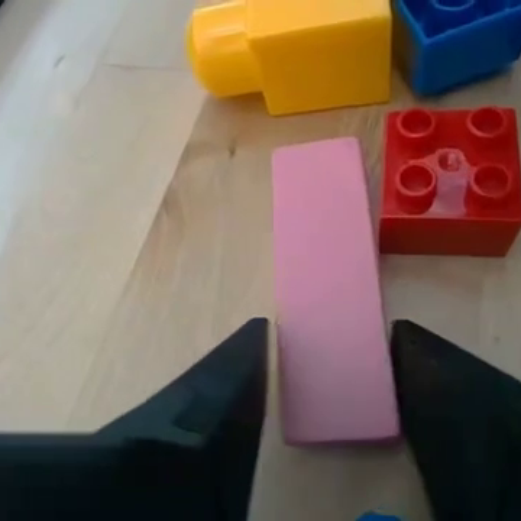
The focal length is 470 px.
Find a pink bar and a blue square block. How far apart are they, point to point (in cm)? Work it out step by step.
Pink bar: at (335, 359), depth ~ 10.0 cm
Blue square block: at (460, 36), depth ~ 12.2 cm
Difference in the image plane ~ 8.7 cm
Depth difference = 12.2 - 10.0 = 2.2 cm
Total distance = sqrt(difference in the image plane**2 + depth difference**2) = sqrt(8.7**2 + 2.2**2) = 9.0 cm
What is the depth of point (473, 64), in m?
0.131
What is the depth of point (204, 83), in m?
0.142
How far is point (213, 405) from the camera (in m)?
0.066
